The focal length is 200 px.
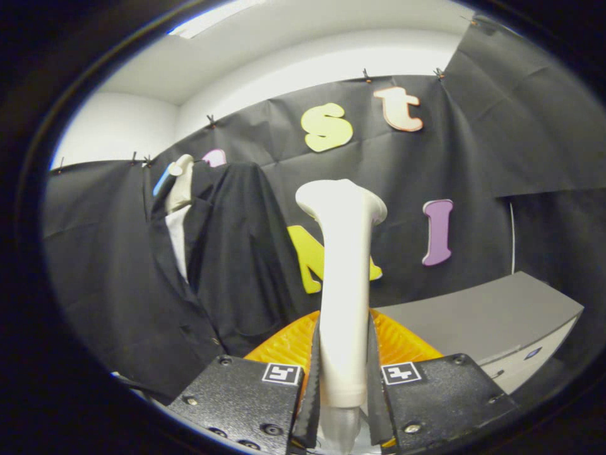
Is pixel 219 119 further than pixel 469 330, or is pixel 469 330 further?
pixel 219 119

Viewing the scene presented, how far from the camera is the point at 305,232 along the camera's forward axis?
30.20 inches

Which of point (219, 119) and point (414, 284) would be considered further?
point (219, 119)

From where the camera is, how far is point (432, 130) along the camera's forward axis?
0.562 meters

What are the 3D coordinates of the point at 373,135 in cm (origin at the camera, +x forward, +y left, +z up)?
(64.9, -24.2, 39.5)

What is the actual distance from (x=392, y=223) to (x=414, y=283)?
29.0 centimetres

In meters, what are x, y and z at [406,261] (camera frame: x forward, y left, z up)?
(0.673, -0.379, -0.148)

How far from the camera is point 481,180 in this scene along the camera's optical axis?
1.658ft

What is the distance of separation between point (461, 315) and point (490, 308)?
0.073m

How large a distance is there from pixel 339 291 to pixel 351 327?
2.7cm

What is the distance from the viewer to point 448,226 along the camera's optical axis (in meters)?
0.604

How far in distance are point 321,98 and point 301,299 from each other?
0.850 metres

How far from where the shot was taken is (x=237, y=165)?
15.63 inches

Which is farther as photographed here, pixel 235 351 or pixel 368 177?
pixel 368 177

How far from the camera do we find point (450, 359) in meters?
0.050

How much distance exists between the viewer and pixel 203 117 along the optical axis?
0.977 meters

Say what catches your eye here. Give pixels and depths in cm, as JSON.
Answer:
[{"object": "garment steamer", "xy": [344, 284], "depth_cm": 12.0}, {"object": "pale mannequin form", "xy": [180, 189], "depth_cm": 42.6}, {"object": "black jacket", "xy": [227, 253], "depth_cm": 35.1}]

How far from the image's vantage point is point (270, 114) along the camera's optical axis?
0.788 m
